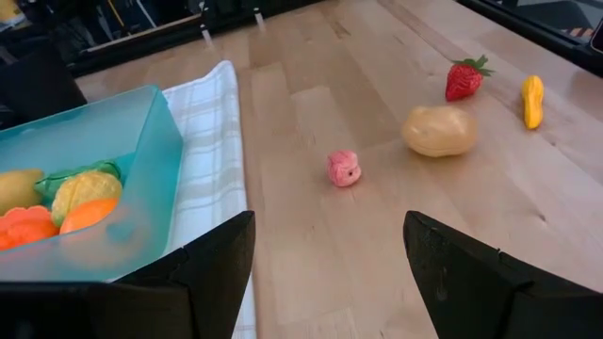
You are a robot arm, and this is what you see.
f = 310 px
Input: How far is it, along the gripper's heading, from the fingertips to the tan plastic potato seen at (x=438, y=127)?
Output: 0.134 m or so.
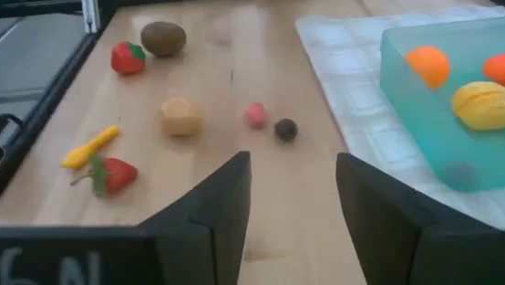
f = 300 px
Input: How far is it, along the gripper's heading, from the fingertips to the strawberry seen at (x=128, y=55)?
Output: 0.309 m or so.
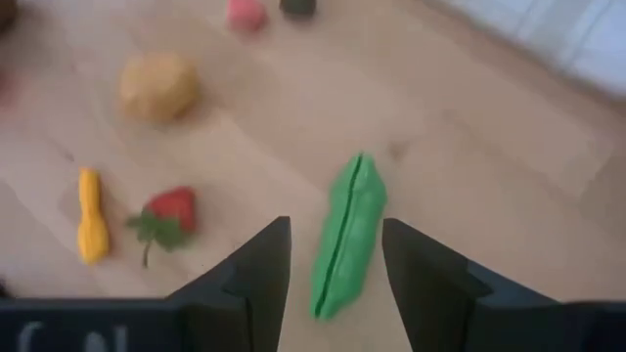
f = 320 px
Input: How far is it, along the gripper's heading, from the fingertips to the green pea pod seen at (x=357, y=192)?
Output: 0.075 m or so.
